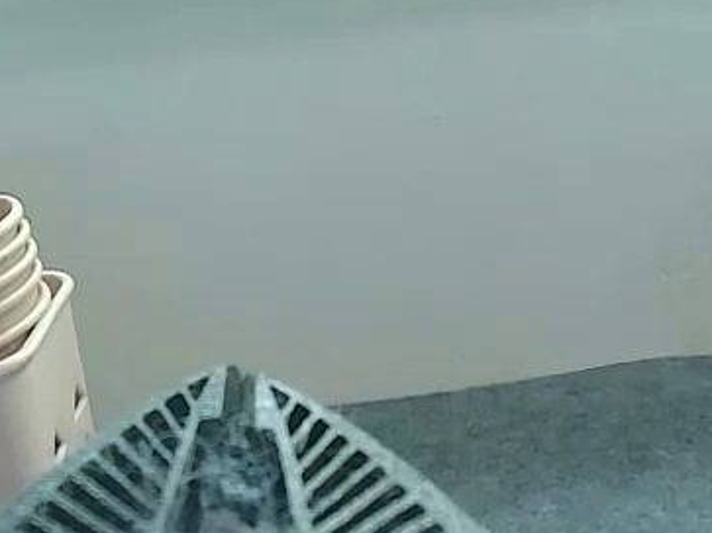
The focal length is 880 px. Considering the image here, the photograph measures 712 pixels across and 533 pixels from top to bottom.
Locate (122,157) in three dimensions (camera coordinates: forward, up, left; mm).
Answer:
(449, 56, 121)

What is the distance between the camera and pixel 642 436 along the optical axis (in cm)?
44.1

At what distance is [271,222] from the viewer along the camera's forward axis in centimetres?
46.7

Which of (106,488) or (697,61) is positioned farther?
(697,61)

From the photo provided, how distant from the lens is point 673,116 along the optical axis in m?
0.47

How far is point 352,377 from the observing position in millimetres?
498

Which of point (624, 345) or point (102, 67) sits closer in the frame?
point (102, 67)

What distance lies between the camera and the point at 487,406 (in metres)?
0.48

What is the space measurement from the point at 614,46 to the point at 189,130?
22.0 cm

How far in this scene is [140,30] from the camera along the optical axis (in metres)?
0.43

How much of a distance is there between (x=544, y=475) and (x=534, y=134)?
0.17 meters

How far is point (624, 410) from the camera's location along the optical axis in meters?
0.47

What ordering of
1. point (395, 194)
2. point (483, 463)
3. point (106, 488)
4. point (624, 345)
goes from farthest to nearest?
point (624, 345)
point (395, 194)
point (483, 463)
point (106, 488)

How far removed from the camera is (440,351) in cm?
49.8

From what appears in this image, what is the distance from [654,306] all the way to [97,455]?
17.24 inches

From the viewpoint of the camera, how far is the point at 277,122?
17.69 inches

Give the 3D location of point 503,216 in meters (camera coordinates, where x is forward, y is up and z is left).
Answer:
(0.477, 0.027, -0.078)

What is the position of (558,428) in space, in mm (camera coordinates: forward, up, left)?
(455, -81, -101)

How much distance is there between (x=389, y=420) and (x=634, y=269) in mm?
157

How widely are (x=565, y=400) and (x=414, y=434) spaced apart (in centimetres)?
8.4

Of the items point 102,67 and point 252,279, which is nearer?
point 102,67

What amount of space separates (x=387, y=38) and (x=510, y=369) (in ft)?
0.65

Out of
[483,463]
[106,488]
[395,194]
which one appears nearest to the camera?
[106,488]
